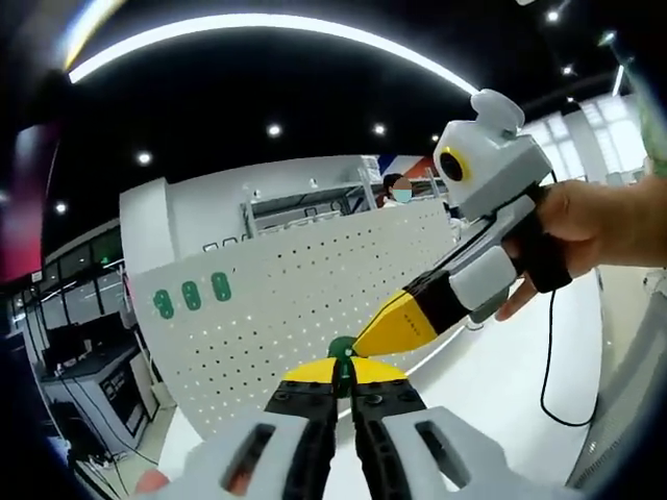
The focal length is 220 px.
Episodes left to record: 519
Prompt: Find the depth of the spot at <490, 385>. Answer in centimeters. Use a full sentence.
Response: The camera is separated from the spot at <490, 385> by 27.6 centimetres.

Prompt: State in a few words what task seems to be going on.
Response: Handling a small green part with two grippers

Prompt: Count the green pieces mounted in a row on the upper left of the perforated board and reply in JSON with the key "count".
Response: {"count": 3}

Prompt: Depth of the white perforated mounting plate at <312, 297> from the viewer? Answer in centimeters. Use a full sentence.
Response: The depth of the white perforated mounting plate at <312, 297> is 35.8 centimetres.

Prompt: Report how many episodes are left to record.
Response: 519 episodes

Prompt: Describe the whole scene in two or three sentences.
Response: A gripper with yellow-tipped jaws reaches toward a small green object in front of a white perforated board, while a hand holds a second yellow-tipped gripper device from the right. The board stands on a white surface in a room with a dark ceiling and bright lights. A person wearing a face mask is visible behind the board.

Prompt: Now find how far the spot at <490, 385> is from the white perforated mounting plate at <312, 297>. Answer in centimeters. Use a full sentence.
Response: In the real scene, the white perforated mounting plate at <312, 297> and the spot at <490, 385> are separated by 37.0 centimetres, point to point.

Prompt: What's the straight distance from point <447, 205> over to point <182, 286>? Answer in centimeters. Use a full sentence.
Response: The actual distance between point <447, 205> and point <182, 286> is close to 435.0 centimetres.

